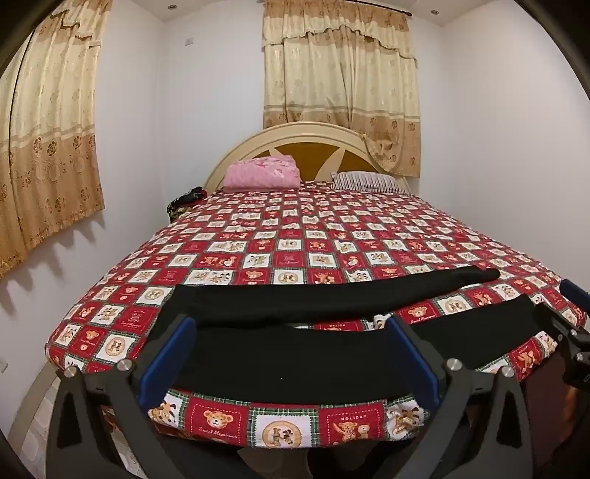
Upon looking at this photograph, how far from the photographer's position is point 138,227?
1652 mm

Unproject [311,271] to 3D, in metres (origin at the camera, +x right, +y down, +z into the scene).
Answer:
(0.059, 0.052, 0.577)

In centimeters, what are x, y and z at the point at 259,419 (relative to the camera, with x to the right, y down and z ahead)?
(-3.9, 22.5, 23.9)

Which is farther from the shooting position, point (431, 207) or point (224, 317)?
point (431, 207)

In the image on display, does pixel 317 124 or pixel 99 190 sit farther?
pixel 317 124

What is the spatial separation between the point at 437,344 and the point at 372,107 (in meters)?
2.05

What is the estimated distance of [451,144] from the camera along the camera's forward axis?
1648 mm

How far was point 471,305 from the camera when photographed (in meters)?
0.34

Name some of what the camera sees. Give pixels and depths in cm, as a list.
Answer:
- bear-print bedspread (332, 235): 78.7 cm
- black pants (295, 353): 33.1 cm
- bed (257, 235): 80.9 cm

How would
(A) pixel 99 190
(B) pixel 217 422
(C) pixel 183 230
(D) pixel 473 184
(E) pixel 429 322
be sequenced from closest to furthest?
(B) pixel 217 422
(E) pixel 429 322
(C) pixel 183 230
(A) pixel 99 190
(D) pixel 473 184

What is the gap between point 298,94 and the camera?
160.5cm

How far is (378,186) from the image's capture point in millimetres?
1564

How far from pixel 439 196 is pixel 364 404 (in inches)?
91.26

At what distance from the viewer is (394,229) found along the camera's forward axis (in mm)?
848

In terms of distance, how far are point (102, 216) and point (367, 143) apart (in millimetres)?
2209

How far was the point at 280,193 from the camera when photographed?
1.50 metres

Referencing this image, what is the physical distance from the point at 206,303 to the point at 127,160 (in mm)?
1735

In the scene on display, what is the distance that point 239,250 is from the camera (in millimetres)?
707
